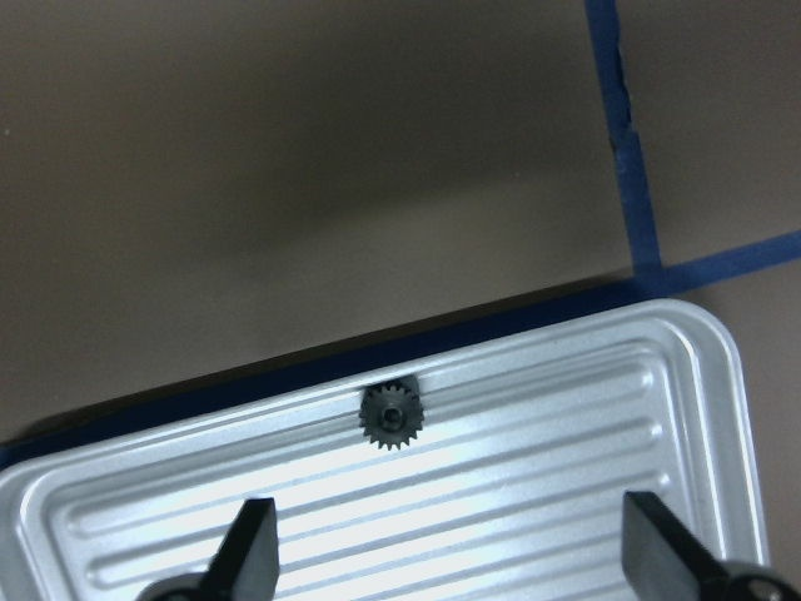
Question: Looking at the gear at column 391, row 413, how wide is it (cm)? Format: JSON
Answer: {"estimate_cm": 2.0}

